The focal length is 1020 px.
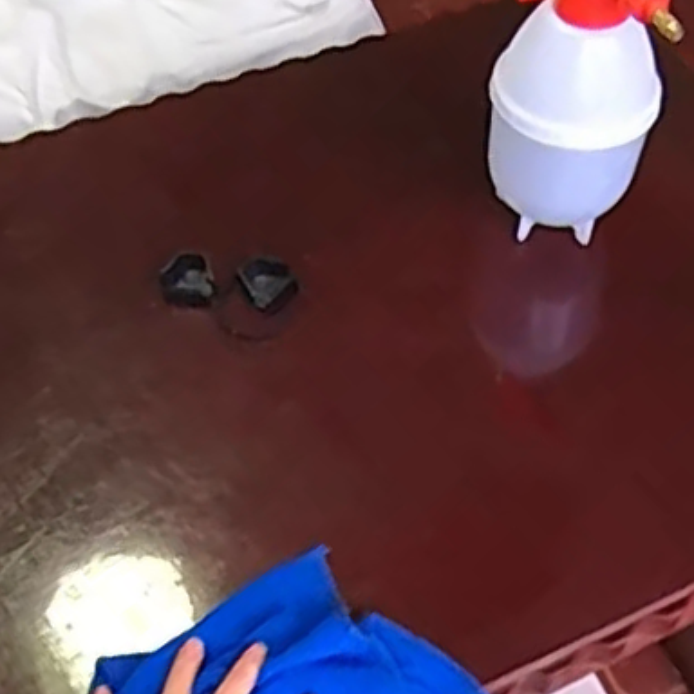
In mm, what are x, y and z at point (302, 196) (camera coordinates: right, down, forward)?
(-38, -129, 866)

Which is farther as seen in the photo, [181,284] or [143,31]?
[143,31]

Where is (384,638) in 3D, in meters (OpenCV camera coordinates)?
(0.021, 0.166, 0.595)

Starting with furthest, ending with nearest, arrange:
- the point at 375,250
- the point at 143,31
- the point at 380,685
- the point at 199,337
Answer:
the point at 143,31
the point at 375,250
the point at 199,337
the point at 380,685

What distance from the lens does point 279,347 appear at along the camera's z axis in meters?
0.76

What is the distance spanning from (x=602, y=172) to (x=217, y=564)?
0.38m

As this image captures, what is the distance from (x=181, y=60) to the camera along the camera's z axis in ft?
4.31

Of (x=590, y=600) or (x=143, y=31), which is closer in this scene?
(x=590, y=600)

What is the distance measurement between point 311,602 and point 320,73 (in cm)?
50.1

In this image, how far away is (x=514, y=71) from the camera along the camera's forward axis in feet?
2.31

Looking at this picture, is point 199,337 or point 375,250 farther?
point 375,250

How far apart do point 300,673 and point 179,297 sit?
30.9cm

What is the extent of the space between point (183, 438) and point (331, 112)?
34.2 cm

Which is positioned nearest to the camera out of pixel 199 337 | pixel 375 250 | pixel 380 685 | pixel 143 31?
pixel 380 685

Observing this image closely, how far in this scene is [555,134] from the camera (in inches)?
27.47

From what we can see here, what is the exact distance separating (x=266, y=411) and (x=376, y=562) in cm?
14.3

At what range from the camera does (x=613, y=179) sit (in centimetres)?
73.3

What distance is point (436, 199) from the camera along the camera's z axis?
0.85 meters

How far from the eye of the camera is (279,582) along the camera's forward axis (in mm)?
628

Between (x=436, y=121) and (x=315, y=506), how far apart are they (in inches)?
14.56

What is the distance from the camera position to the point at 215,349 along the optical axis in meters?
0.75

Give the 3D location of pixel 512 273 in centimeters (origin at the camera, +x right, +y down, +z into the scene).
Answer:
(13.4, -5.9, 82.4)

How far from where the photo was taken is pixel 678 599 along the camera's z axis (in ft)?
2.05
